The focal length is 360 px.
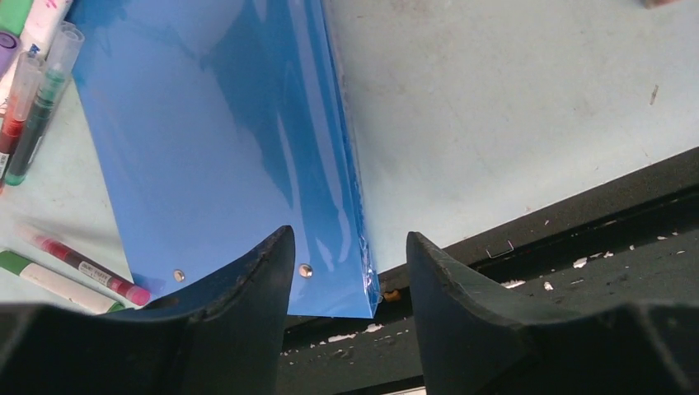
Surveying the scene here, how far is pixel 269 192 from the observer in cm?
18.4

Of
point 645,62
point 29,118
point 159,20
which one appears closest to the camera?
point 645,62

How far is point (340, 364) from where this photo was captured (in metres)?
0.223

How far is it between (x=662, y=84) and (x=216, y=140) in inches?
7.71

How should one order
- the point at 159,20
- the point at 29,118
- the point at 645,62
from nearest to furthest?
the point at 645,62 → the point at 159,20 → the point at 29,118

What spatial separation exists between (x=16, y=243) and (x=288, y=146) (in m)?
0.277

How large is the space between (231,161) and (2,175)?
195 mm

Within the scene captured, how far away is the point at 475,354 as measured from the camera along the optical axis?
2.57 inches

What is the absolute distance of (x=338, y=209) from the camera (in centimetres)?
17.0

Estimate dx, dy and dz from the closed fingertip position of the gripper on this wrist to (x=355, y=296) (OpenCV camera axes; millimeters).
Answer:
(4, 31, 28)

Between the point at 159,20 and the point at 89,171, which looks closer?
the point at 159,20

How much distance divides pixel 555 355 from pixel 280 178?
0.150 m

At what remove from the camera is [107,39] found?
189 mm

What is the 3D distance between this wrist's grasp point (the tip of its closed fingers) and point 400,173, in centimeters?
4.4

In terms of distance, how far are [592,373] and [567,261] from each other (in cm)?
14.0

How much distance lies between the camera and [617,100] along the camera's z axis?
0.134 m

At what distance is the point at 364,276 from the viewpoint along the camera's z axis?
0.175 metres

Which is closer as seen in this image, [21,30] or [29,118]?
[21,30]

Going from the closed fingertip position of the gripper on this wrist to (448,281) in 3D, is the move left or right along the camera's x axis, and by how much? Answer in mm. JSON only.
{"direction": "right", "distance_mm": 27}

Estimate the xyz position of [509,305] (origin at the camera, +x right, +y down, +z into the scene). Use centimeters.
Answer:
(3.3, 2.2, 7.3)

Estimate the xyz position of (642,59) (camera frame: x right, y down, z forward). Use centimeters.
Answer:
(10.6, -5.1, 12.8)

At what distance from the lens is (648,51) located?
127 millimetres

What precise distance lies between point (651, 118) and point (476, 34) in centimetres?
7.3

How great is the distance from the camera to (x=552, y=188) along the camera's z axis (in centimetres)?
15.2

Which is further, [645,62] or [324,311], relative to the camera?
[324,311]

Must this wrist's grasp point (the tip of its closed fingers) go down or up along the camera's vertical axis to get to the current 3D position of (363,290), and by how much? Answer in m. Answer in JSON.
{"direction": "down", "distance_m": 0.027}

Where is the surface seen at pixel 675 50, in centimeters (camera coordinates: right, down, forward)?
(11.5, -5.2, 12.4)
